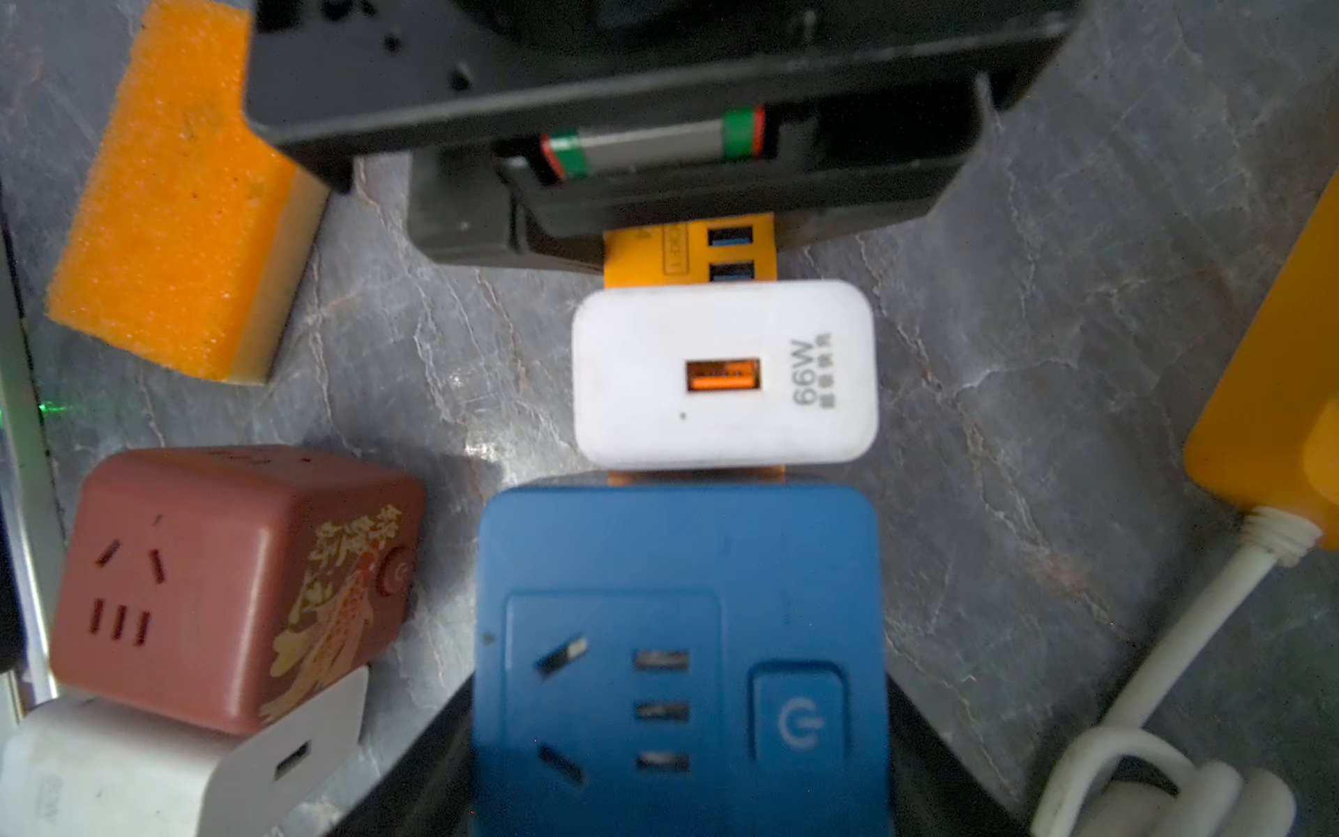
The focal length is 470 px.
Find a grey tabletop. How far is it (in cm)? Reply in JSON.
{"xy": [1013, 363], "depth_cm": 14.8}
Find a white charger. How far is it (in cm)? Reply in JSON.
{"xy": [725, 373], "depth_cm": 7.8}
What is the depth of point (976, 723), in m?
0.146
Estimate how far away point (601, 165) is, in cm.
6.9
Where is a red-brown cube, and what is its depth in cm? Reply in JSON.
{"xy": [232, 588], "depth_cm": 11.0}
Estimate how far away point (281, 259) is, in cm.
16.1
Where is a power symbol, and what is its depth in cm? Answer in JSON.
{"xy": [796, 716], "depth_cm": 6.2}
